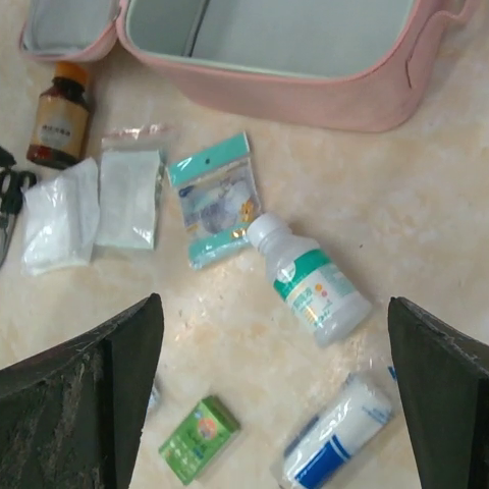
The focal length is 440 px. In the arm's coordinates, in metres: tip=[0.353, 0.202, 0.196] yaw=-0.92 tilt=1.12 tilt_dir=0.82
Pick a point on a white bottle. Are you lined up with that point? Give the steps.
White bottle: at (332, 308)
Spot straight below the gripper: (364, 329)
Gap right in the image: about -0.013 m
Gap up in the image: about 0.012 m
Image right, in the arm's axes = (cos(yaw), sin(yaw)) = (cos(-0.92), sin(-0.92)) = (0.606, -0.796)
Image up, in the arm's axes = (-sin(yaw), cos(yaw)) = (0.796, 0.606)
Move = gap right * image right + gap up * image up = -0.013 * (0.606, -0.796) + 0.012 * (0.796, 0.606) = (0.002, 0.018) m
Target = tip + move = (0.353, 0.202) + (0.002, 0.018) = (0.355, 0.220) m
Length of the move = sqrt(0.002^2 + 0.018^2) = 0.018 m
Lined up (within 0.02 m)? 0.018 < 0.02, so yes
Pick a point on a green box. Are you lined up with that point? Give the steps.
Green box: at (209, 427)
Spot straight below the gripper: (364, 329)
Gap right in the image: about -0.117 m
Gap up in the image: about -0.071 m
Image right, in the arm's axes = (cos(yaw), sin(yaw)) = (cos(-0.92), sin(-0.92)) = (0.606, -0.796)
Image up, in the arm's axes = (-sin(yaw), cos(yaw)) = (0.796, 0.606)
Move = gap right * image right + gap up * image up = -0.117 * (0.606, -0.796) + (-0.071) * (0.796, 0.606) = (-0.127, 0.050) m
Target = tip + move = (0.353, 0.202) + (-0.127, 0.050) = (0.226, 0.252) m
Length of the move = sqrt((-0.127)^2 + 0.050^2) = 0.136 m
Lined up (within 0.02 m)? 0.136 >= 0.02, so no
